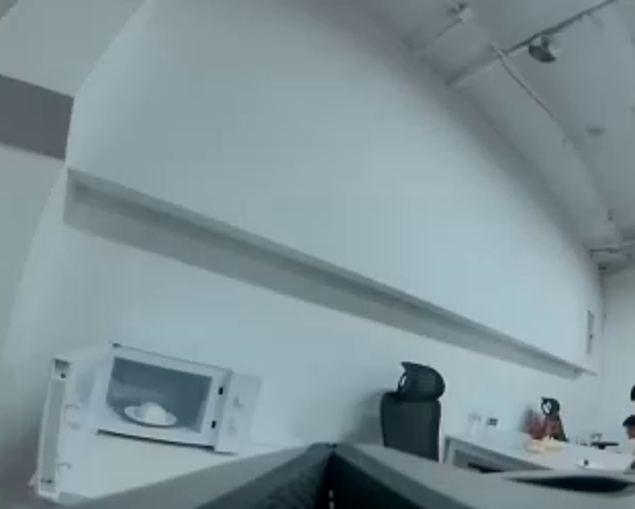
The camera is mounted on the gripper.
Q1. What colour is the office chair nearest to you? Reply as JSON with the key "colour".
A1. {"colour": "black"}

Q2. How far does the spot at <615, 283> lie from the point of view of this shot, in centimeters? Round it.
A2. 335 centimetres

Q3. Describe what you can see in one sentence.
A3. A white room with a long recessed ledge in the wall, an open white microwave with a plate inside, dark office chairs, a desk with items on it, and pipes along the ceiling.

Q4. What's the depth to the microwave at <160, 393>, in centimeters? Round it.
A4. 80 centimetres

Q5. Next, the distance between the spot at <286, 180> and the spot at <564, 279>. Give it in centimeters. Round it.
A5. 297 centimetres

Q6. The spot at <613, 383> is how far from the camera, in centimeters? Round it.
A6. 295 centimetres

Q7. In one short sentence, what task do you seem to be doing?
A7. I seem to be putting food into a microwave or taking it out.

